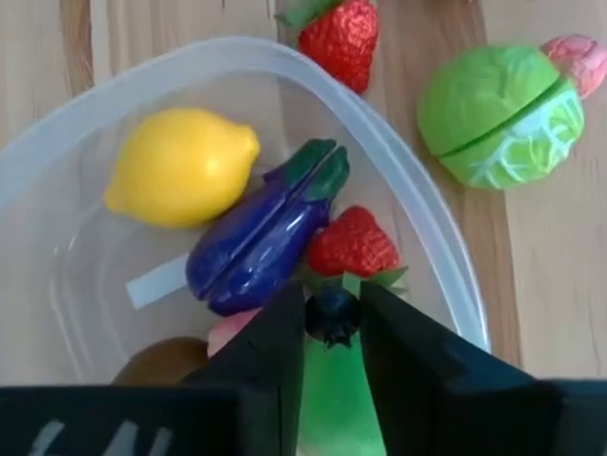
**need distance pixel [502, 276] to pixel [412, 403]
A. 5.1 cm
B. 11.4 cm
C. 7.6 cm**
B

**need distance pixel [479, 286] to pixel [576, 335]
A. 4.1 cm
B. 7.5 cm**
A

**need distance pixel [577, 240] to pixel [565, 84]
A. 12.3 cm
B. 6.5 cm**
B

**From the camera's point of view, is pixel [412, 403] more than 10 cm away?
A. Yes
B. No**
B

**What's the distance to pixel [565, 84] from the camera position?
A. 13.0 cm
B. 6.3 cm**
A

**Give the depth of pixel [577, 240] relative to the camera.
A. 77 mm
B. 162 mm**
B

